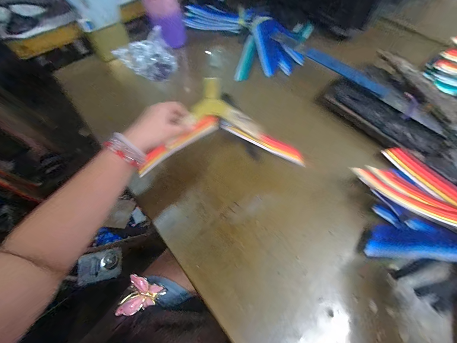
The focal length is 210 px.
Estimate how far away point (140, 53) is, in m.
0.486
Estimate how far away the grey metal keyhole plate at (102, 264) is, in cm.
79.4
